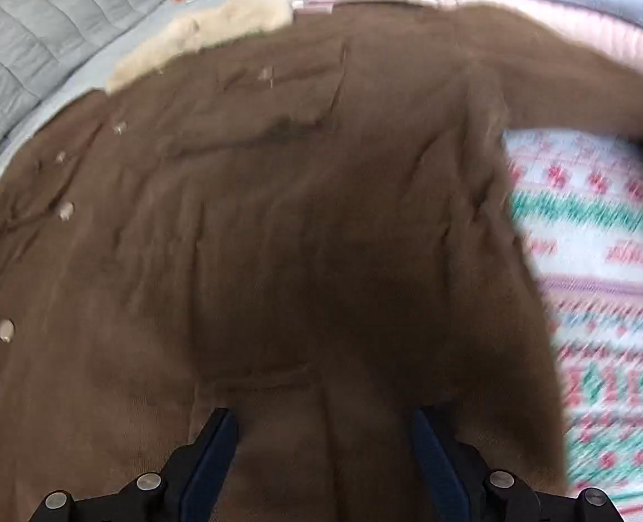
Q1. How far does the camera sit from the point at (167, 405)?
A1. ~135 mm.

Q2. How far does the camera sit from the point at (213, 226)?
A2. ~179 mm.

Q3. How far does the camera sit from the point at (431, 59)?
A3. ~204 mm.

Q4. How far does the camera sit from the point at (229, 384)?
A4. ~136 mm.

Q5. How far does the camera sit from the point at (153, 112)?
A5. ~270 mm.

